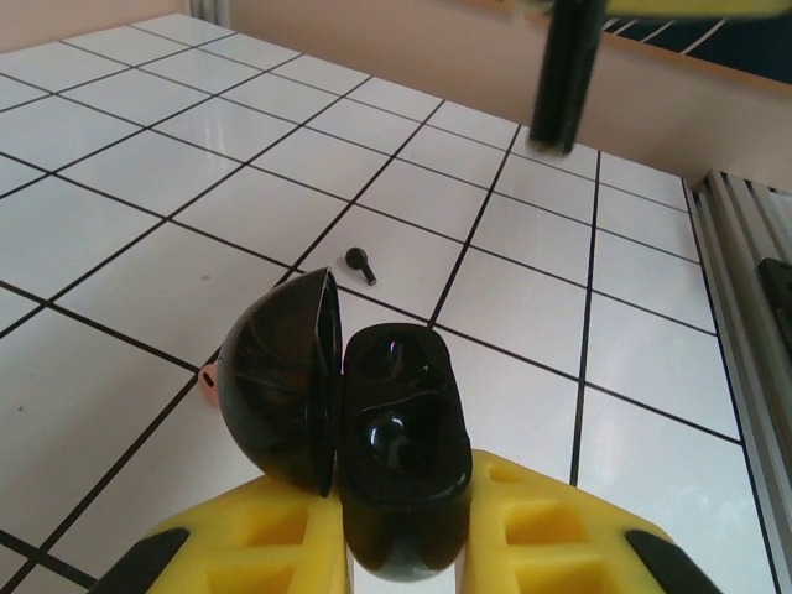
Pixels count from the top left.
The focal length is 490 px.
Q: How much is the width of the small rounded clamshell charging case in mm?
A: 45 mm
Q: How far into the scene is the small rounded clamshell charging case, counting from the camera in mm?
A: 77 mm
